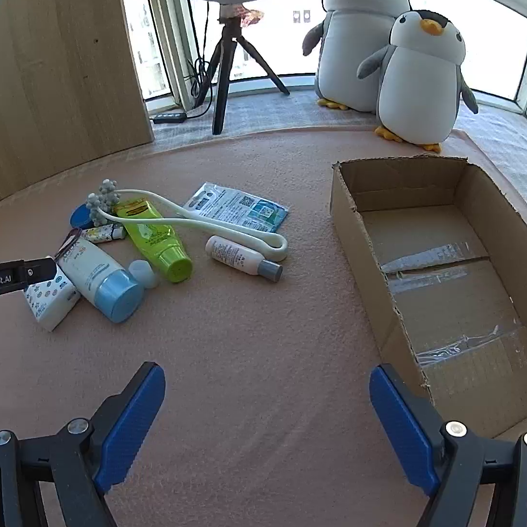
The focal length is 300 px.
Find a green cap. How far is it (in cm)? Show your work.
Pixel: (174, 261)
Edge pixels: (165, 249), (185, 279)
Apparent span = √((185 - 165)² + (279 - 249)²) = 36 px
Real span ≈ 3.2 cm
Distance = focal length · real span / apparent span = 300 · 3.2 / 36 = 26.7 cm
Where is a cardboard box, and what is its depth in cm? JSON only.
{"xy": [471, 313], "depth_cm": 21.8}
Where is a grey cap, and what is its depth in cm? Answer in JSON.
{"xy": [268, 269], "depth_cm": 24.9}
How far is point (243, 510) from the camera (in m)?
0.160
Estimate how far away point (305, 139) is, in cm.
38.3
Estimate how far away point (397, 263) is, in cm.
25.1
